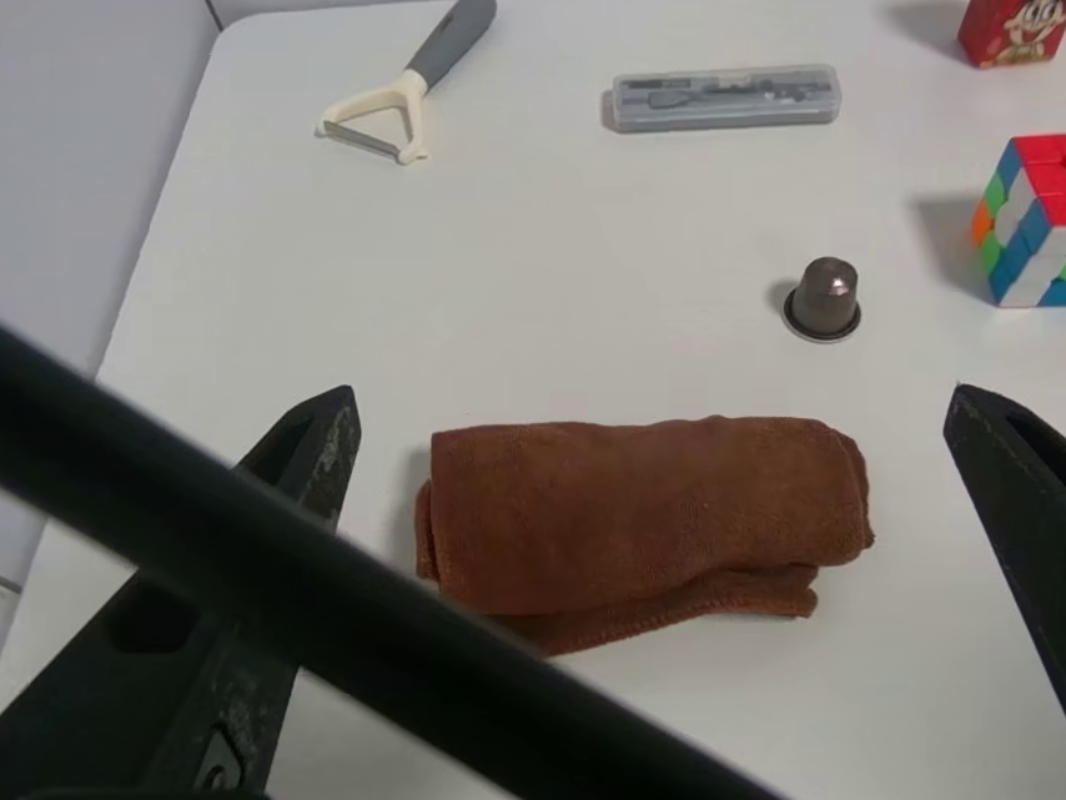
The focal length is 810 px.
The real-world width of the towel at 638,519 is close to 7.5 centimeters.
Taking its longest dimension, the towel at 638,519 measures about 16.4 centimeters.
